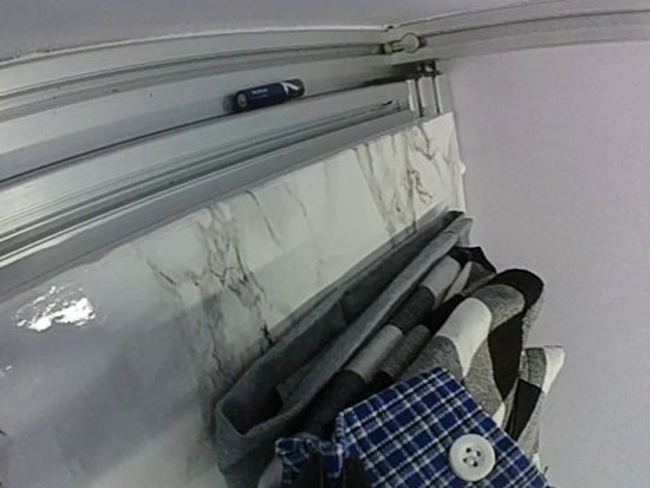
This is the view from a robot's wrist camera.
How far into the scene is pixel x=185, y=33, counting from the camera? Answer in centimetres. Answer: Looks like 18.7 cm.
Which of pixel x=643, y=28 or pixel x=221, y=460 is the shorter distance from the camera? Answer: That would be pixel x=221, y=460.
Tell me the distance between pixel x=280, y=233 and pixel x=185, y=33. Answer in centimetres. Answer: Close to 10.1 cm.
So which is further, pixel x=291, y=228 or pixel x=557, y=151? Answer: Pixel x=557, y=151, I'd say.
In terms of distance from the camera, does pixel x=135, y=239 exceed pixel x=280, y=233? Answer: No.
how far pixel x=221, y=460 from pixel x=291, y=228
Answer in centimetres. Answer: ~9.0 cm
